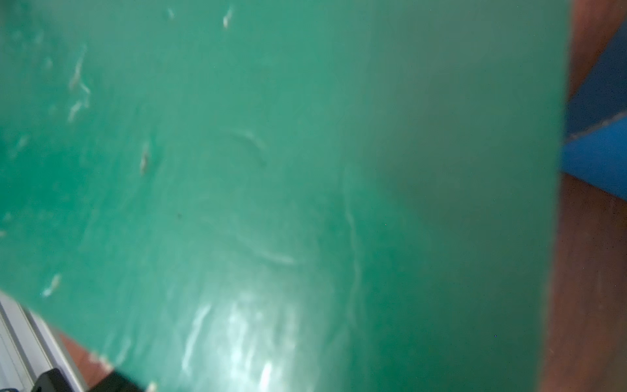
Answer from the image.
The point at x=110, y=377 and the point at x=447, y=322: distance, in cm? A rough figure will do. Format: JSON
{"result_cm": 28}
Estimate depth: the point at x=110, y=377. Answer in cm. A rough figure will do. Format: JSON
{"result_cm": 19}
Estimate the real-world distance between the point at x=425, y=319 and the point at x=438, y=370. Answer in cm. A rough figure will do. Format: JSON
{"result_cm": 6}
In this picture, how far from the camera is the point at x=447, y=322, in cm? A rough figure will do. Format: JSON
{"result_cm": 13}
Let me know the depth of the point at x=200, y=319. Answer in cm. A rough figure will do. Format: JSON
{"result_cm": 17}
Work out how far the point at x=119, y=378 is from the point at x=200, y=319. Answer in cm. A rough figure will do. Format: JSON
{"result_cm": 10}
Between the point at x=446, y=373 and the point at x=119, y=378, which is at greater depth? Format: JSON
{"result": "point at x=119, y=378"}
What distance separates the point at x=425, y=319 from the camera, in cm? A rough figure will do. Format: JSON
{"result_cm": 14}
